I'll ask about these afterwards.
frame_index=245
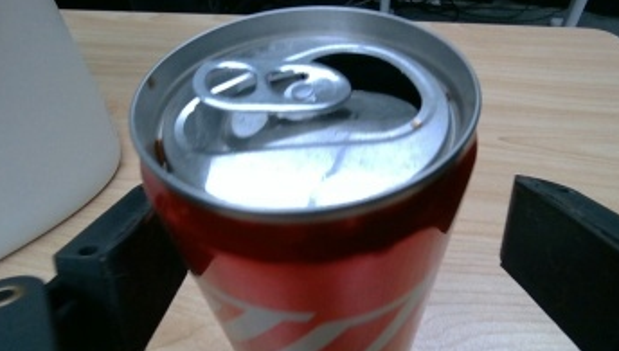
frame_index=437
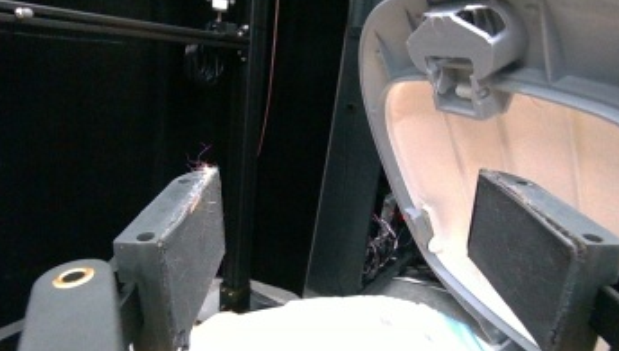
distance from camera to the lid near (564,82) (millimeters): 115
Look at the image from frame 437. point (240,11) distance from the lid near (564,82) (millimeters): 1253
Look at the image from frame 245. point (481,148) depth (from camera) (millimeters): 260
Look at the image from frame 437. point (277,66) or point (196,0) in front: point (196,0)
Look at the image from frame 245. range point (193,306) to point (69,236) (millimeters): 101
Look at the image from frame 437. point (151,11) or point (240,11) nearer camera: point (151,11)
